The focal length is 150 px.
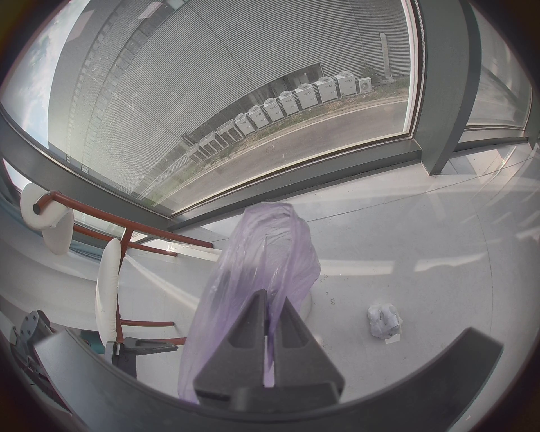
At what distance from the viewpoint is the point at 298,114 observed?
36.5 centimetres

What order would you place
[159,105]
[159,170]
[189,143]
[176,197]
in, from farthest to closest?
[176,197] → [159,170] → [189,143] → [159,105]

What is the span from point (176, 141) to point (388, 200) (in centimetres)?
73.6

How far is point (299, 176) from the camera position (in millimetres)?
533

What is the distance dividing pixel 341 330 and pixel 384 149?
1.990 feet

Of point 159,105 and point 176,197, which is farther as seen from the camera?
point 176,197

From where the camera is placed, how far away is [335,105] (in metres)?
0.329

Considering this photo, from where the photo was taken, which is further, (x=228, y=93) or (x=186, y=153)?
(x=186, y=153)

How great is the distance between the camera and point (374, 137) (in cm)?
41.0

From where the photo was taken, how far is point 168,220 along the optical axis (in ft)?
2.911

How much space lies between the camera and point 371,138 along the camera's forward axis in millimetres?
416

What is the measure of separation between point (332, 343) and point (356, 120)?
68.6 cm

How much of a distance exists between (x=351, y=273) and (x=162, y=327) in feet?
3.531

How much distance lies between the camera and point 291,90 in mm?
301

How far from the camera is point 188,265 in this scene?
72.5 centimetres

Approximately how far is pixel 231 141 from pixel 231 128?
0.049m

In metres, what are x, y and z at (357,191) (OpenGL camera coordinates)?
(0.313, 0.089, -0.464)

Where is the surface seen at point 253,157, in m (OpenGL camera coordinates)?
(-0.055, 0.217, -0.511)

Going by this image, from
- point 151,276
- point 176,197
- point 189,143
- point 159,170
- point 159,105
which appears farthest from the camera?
point 151,276

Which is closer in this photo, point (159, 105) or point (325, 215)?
point (159, 105)

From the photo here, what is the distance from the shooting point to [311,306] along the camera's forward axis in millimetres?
404

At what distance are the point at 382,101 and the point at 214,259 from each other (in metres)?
0.886

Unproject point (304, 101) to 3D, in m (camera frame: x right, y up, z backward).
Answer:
(0.097, 0.312, -0.328)
